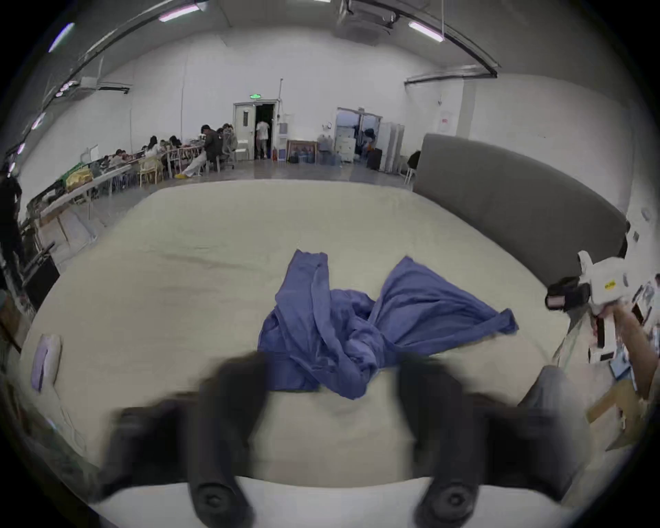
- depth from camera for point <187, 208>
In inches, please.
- The image puts point <187, 208> at a depth of 28.1 inches.
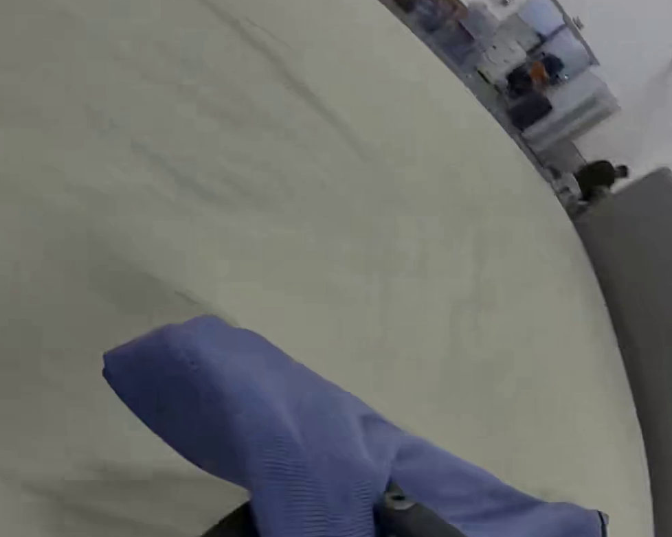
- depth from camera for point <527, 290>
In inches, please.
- The image puts point <527, 290> at a depth of 21.5 inches.
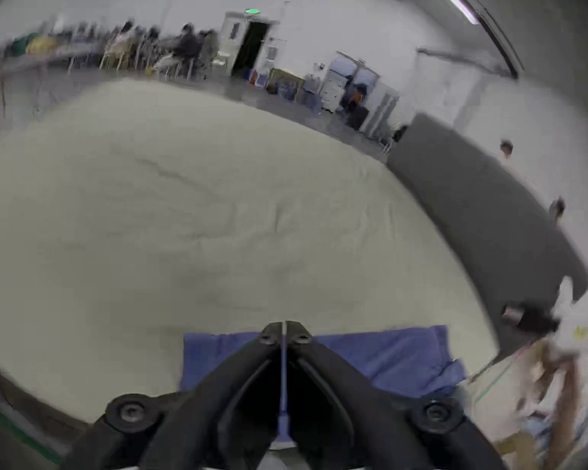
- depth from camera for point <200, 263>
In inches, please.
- The image puts point <200, 263> at a depth of 12.4 inches.
